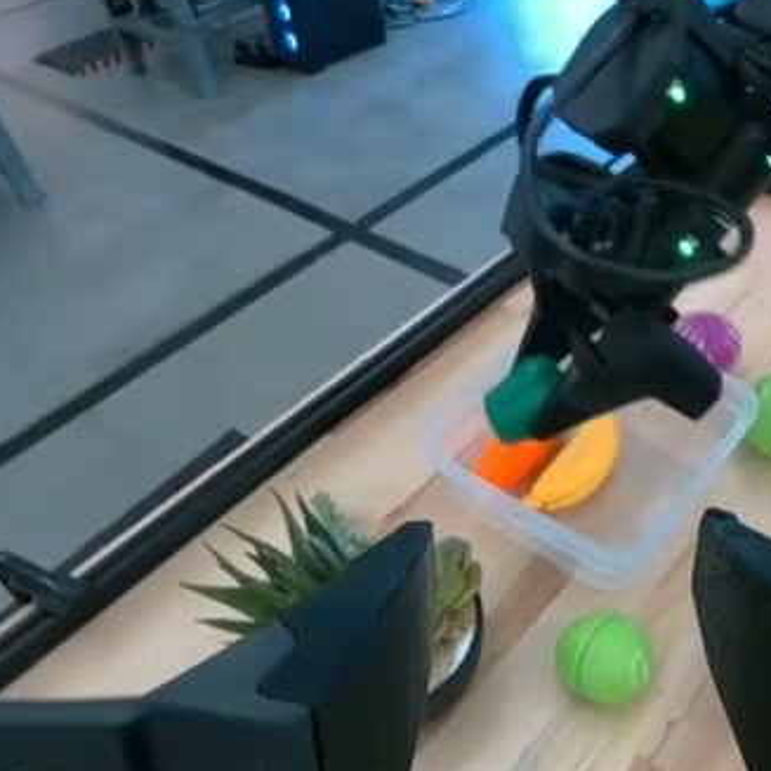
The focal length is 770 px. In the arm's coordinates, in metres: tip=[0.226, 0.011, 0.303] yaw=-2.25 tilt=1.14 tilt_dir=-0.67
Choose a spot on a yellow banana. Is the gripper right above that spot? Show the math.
Yellow banana: at (578, 465)
Spot straight below the gripper: below the picture
Error right in the picture ~ 0.040 m
Error up in the picture ~ 0.274 m
Picture right, in the arm's axes = (cos(yaw), sin(yaw)) = (cos(-2.25), sin(-2.25)) = (-0.628, -0.778)
Picture up, in the arm's axes = (-sin(yaw), cos(yaw)) = (0.778, -0.628)
Move = error right * picture right + error up * picture up = 0.040 * (-0.628, -0.778) + 0.274 * (0.778, -0.628) = (0.188, -0.203) m
New position = tip + move = (0.226, 0.011) + (0.188, -0.203) = (0.414, -0.192) m
Length of the move = sqrt(0.188**2 + (-0.203)**2) = 0.277 m
Lined up (within 0.02 m)? 0.277 >= 0.02, so no
